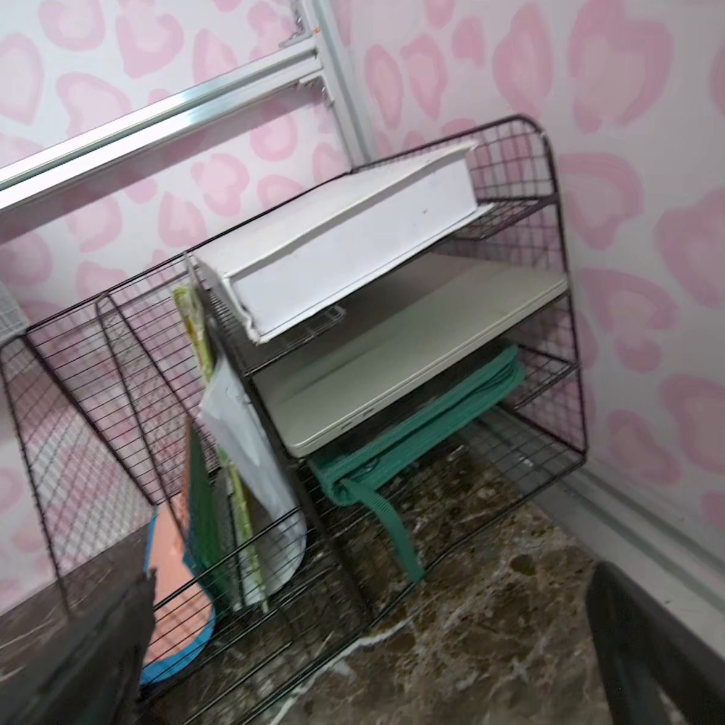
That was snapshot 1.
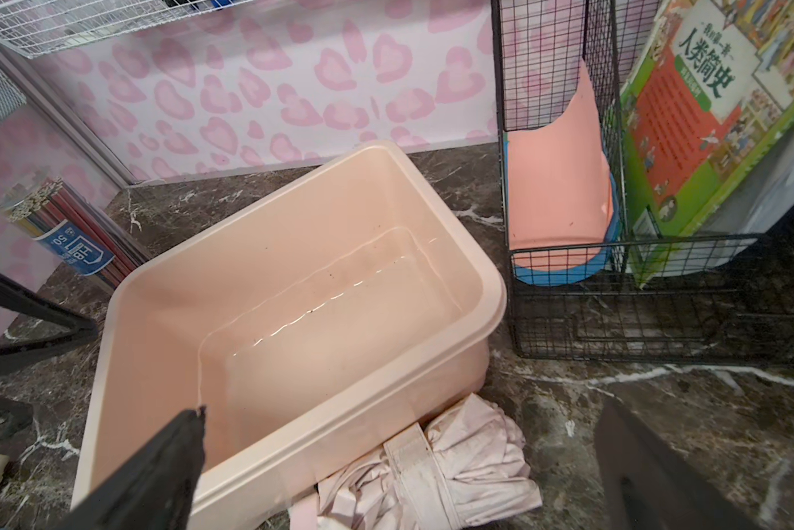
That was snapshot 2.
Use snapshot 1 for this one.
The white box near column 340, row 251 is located 184mm from the end effector's fingertips.
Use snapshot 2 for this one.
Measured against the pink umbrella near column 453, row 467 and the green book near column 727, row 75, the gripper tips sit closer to the pink umbrella.
